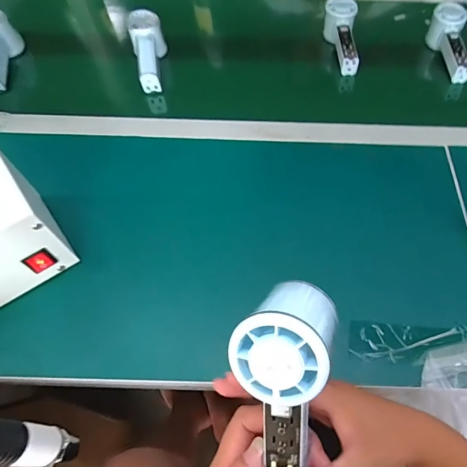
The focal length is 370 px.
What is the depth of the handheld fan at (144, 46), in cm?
60.7
